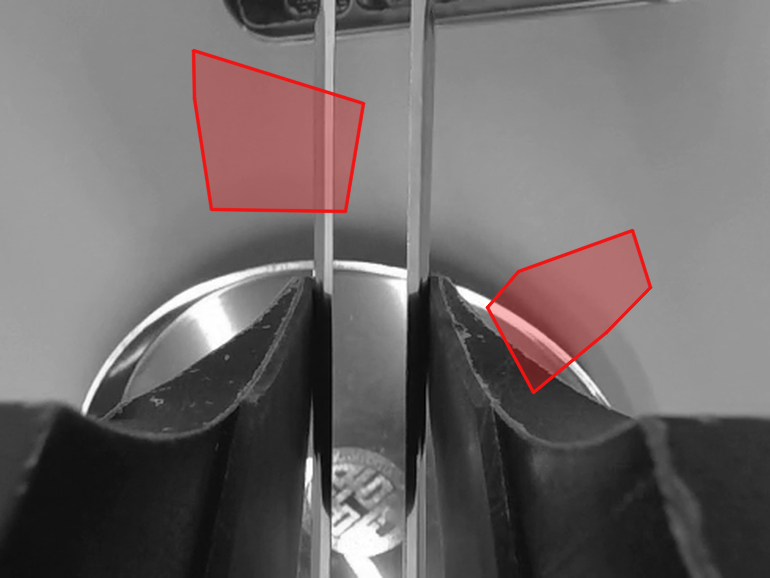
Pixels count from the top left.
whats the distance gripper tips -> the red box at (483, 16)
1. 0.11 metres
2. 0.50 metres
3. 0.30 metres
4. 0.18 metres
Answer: 1.
